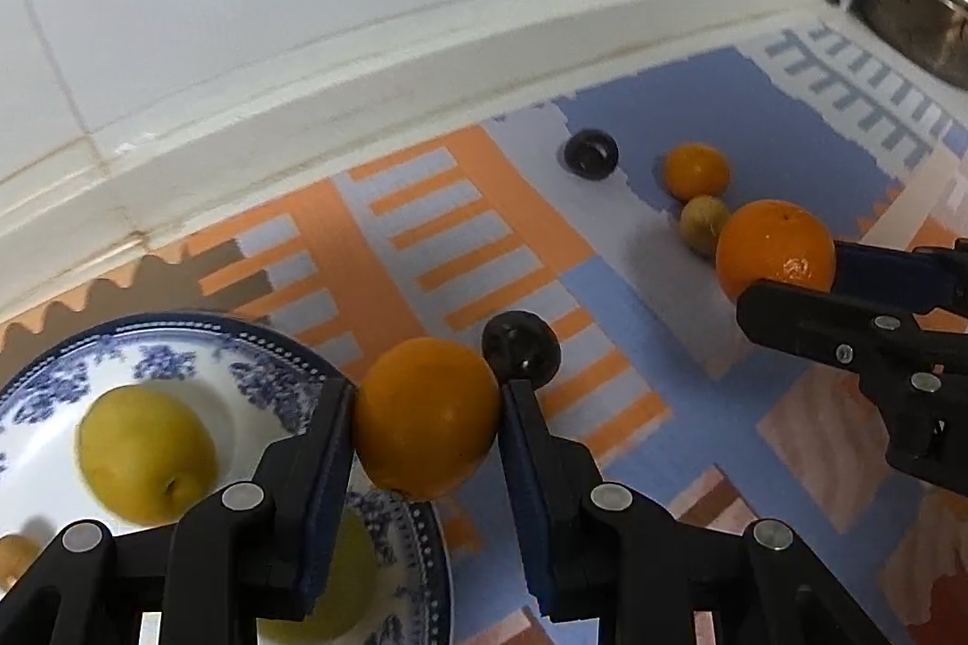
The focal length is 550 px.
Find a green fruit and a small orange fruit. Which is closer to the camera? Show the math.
Green fruit: pixel (147, 457), depth ~ 14.9 cm
Small orange fruit: pixel (429, 400), depth ~ 10.5 cm
Depths: 10.5 < 14.9
Closer to the camera: small orange fruit
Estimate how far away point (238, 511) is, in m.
0.071
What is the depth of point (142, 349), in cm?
20.5
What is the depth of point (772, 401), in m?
0.185
